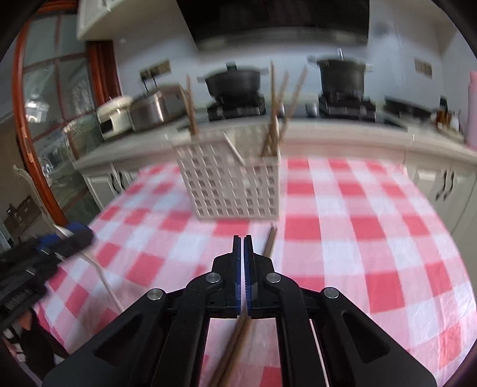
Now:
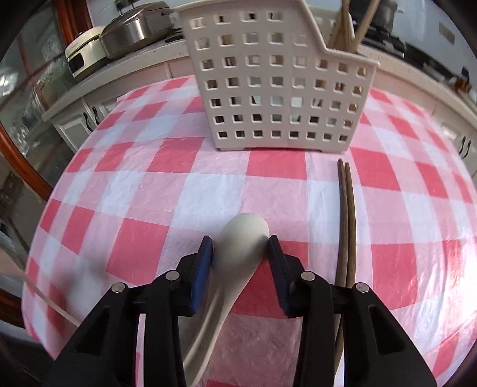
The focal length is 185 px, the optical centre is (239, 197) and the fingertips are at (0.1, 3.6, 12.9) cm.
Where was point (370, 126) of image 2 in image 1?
[314, 194]
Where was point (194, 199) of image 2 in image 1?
[181, 246]
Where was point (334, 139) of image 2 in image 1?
[266, 212]
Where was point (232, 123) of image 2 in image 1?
[204, 205]
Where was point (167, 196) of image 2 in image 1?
[167, 244]
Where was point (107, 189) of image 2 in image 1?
[131, 237]
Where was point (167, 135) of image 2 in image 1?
[172, 208]
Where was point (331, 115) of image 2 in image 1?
[259, 199]
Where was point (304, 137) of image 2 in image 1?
[247, 213]
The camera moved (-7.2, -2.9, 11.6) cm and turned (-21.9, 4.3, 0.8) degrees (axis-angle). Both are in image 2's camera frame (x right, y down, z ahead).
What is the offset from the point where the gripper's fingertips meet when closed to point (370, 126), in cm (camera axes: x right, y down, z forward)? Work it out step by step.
Same point in image 1: (314, 194)
Lens distortion: too large to triangulate
Estimated depth ≈ 20.1 cm
Right of the camera ≈ 18.8 cm
Down from the camera ≈ -10.2 cm
Offset = (right, down, depth) − fingertips = (18.8, -10.2, 20.1) − (0.1, 3.6, 12.9) = (18.7, -13.8, 7.2) cm
Would the fingertips close on that exact spot? no
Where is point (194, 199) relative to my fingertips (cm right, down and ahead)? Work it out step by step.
Same point in image 1: (181, 246)
Lens distortion: too large to triangulate
Estimated depth ≈ 16.0 cm
Right of the camera = (x − centre x) × depth ÷ focal length = (194 − 239) × 16.0 ÷ 185 = -3.9 cm
Down from the camera = (y − centre y) × depth ÷ focal length = (199 − 197) × 16.0 ÷ 185 = 0.2 cm
Offset = (right, down, depth) − fingertips = (-3.9, 0.2, 16.0) − (0.1, 3.6, 12.9) = (-4.0, -3.4, 3.1) cm
Would the fingertips close on that exact spot? no
